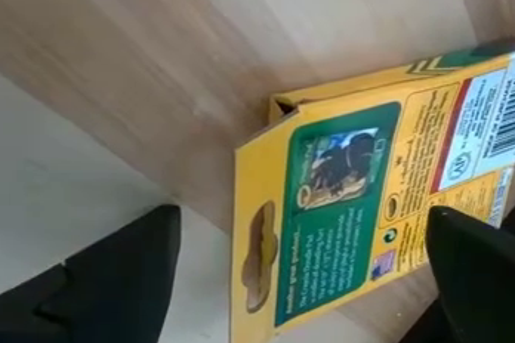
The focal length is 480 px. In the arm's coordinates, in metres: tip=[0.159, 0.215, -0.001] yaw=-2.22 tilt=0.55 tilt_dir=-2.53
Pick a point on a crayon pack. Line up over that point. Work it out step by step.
Crayon pack: at (376, 191)
Spot straight below the gripper: (291, 210)
Offset right in the picture: about 0.028 m
Offset up in the picture: about -0.005 m (measured parallel to the ground, though from here the point appears above the landing spot)
Picture right, in the arm's axes = (cos(yaw), sin(yaw)) = (cos(-2.22), sin(-2.22)) = (-0.605, -0.797)
Picture up, in the arm's axes = (-sin(yaw), cos(yaw)) = (0.797, -0.605)
Move = offset right * picture right + offset up * picture up = 0.028 * (-0.605, -0.797) + (-0.005) * (0.797, -0.605) = (-0.021, -0.019) m
Target = tip + move = (0.159, 0.215) + (-0.021, -0.019) = (0.138, 0.196) m
Length of the move = sqrt((-0.021)^2 + (-0.019)^2) = 0.028 m
Already lined up (within 0.02 m)? 0.028 >= 0.02, so no
